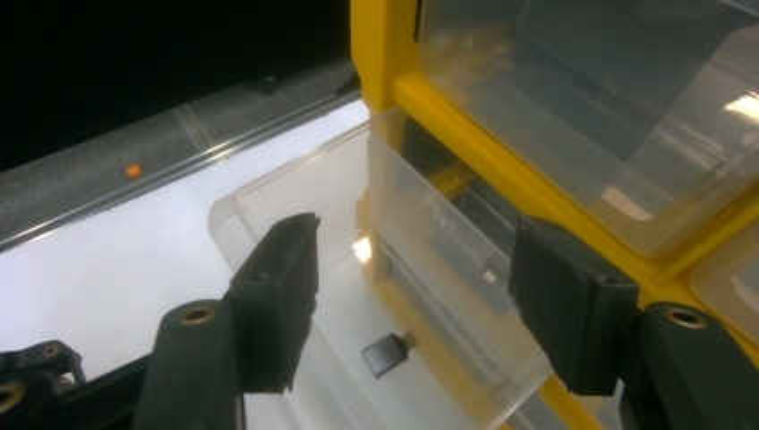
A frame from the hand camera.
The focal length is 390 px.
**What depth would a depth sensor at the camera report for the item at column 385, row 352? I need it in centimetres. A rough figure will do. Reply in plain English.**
About 19 cm.

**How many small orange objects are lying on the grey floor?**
One

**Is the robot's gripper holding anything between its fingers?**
No, there is nothing clasped between the gripper's fingers.

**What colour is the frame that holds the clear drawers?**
Yellow

